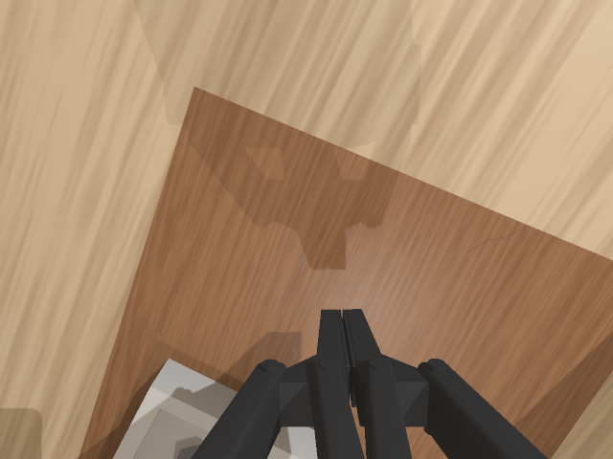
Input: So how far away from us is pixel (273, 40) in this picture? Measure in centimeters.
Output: ~15.4 centimeters
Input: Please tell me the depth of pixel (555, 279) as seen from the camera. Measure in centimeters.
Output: ~17.4 centimeters
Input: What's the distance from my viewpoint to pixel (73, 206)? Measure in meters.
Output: ~0.173 meters
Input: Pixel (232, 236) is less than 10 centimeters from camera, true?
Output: No
